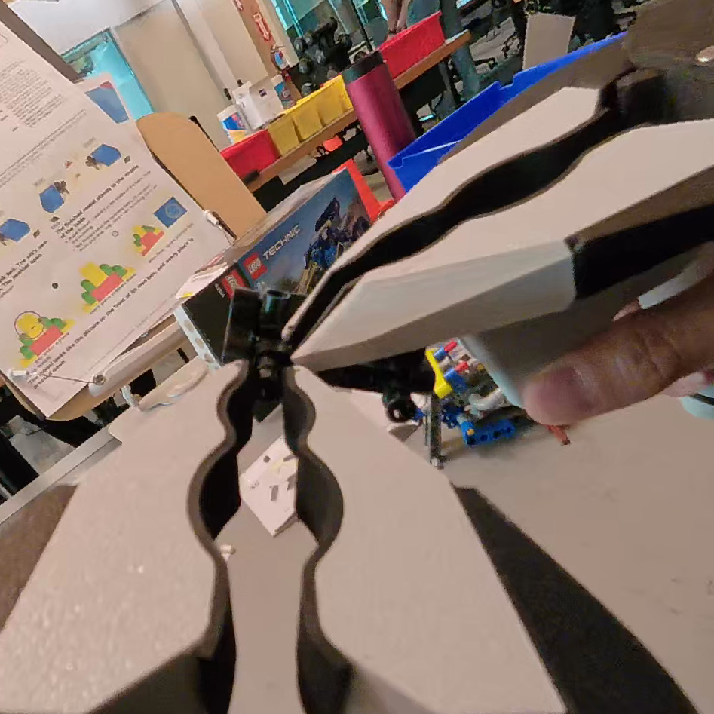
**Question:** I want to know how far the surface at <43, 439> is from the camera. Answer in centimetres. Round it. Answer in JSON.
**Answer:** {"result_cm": 299}

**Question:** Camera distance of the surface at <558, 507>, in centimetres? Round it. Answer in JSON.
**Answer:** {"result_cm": 34}

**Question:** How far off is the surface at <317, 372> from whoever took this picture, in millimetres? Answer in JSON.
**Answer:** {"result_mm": 155}

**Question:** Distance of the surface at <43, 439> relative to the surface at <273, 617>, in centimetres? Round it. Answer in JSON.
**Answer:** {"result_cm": 311}

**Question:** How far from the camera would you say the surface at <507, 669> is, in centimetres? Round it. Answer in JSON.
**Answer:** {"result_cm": 7}

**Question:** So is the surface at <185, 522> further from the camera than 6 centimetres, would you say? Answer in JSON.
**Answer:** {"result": true}

